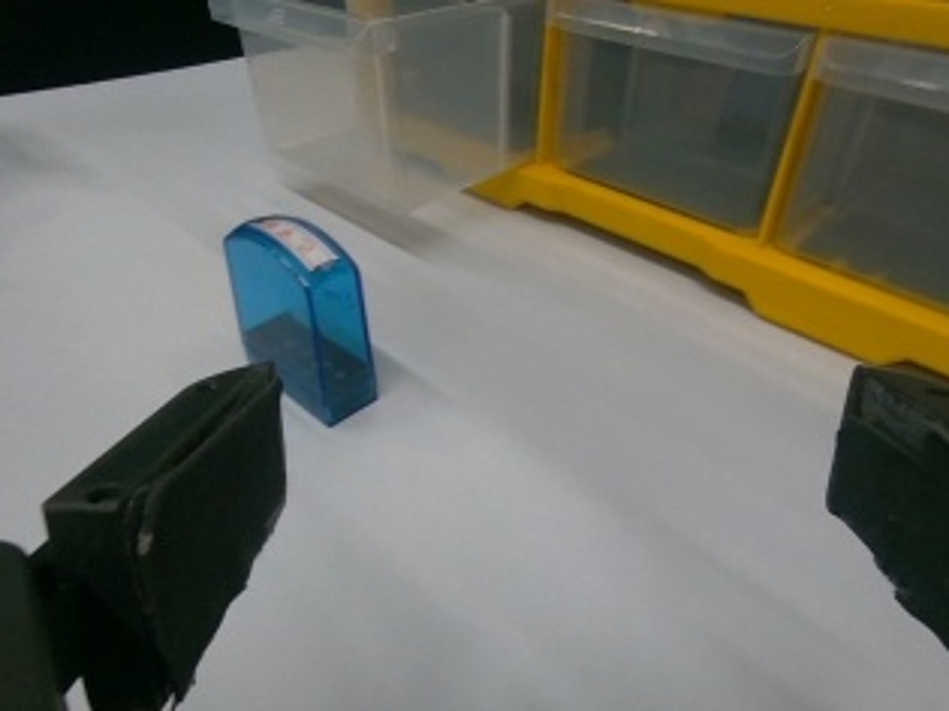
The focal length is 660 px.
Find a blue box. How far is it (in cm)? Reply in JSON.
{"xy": [302, 320], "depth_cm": 19.4}
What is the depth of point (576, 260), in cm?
30.9
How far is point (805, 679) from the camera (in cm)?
15.2
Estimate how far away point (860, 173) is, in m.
0.234
